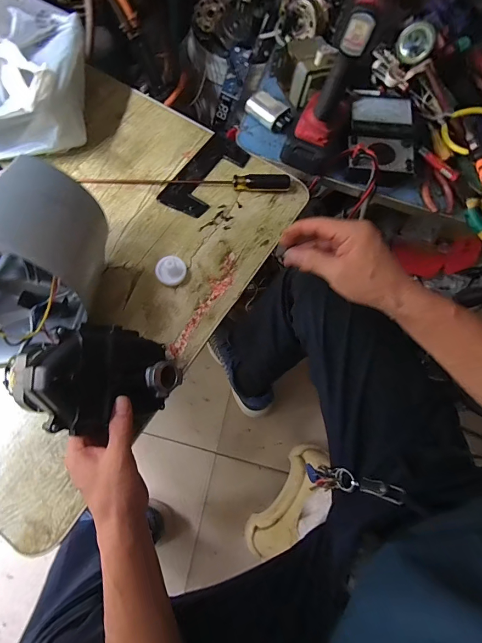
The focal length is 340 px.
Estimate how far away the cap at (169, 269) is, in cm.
50.7
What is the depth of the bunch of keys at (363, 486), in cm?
49.8
